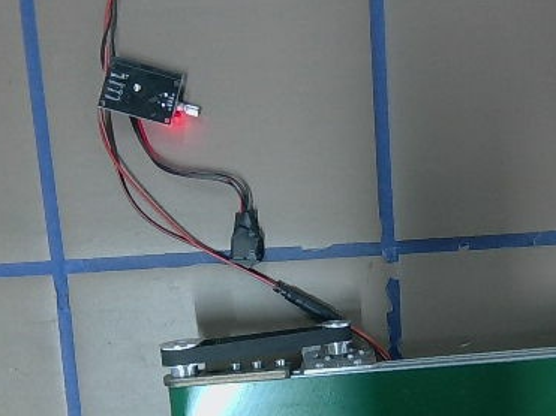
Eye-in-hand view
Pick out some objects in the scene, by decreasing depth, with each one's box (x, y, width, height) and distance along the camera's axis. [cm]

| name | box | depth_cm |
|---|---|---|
| black cable connector | [274, 281, 69, 41] | 49.8 |
| black cable connector | [231, 209, 34, 59] | 48.9 |

